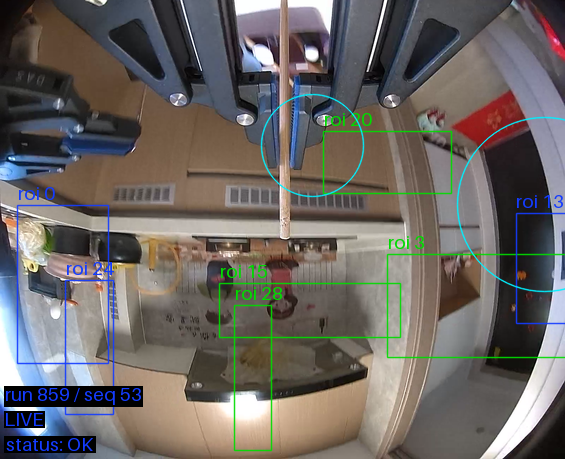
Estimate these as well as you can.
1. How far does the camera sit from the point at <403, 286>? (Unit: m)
0.895 m
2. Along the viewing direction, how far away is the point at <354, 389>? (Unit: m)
0.969 m
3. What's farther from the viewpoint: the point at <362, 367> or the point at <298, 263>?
The point at <298, 263>
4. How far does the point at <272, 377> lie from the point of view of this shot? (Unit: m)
0.861 m
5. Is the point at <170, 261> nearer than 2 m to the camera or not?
Yep
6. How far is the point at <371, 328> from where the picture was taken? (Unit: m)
1.095 m
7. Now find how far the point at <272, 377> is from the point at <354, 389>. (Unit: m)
0.560 m
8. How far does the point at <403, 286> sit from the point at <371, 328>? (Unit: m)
0.386 m
